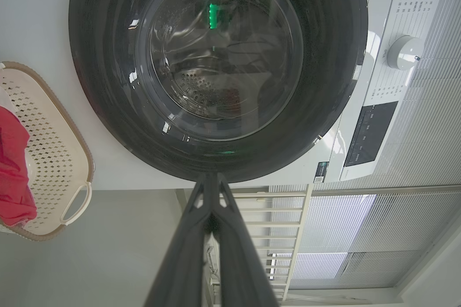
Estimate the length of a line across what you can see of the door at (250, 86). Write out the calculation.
Physical size ≈ 47.6 cm
Edge pixels: (82, 86), (352, 86)
Size in pixels = 352 - 82 = 270 px
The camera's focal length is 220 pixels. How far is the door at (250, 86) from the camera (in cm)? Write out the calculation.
Distance from the camera = focal length * physical size / size in pixels = 220 * 47.6 / 270 = 38.8 cm
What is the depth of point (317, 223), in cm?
199.8
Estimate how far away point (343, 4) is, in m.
0.304
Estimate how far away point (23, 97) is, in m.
0.387
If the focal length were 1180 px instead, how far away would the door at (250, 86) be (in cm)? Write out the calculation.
Distance from the camera = focal length * physical size / size in pixels = 1180 * 47.6 / 270 = 208.0 cm
